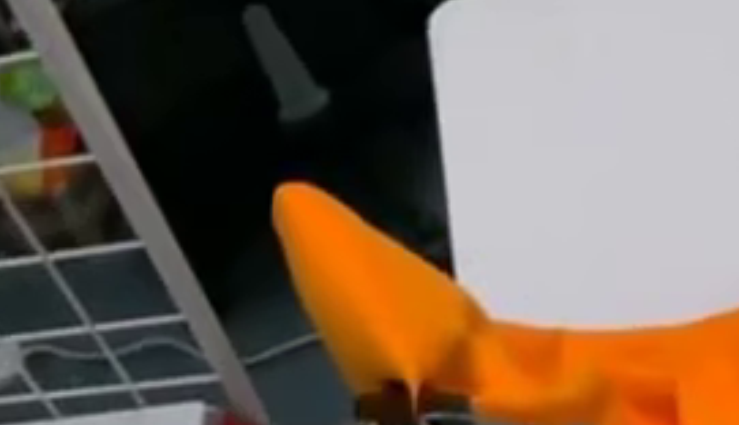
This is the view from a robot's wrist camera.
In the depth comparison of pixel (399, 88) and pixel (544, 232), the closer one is pixel (544, 232).
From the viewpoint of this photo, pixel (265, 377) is 1354 mm away.
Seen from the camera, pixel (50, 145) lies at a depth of 1574 mm.
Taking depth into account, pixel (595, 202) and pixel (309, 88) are 741 mm apart.
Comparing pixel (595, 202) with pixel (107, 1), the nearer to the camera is pixel (595, 202).
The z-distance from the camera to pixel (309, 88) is 1159 mm.
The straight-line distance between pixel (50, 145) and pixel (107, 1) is 695 mm.
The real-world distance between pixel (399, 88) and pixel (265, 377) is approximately 476 mm.
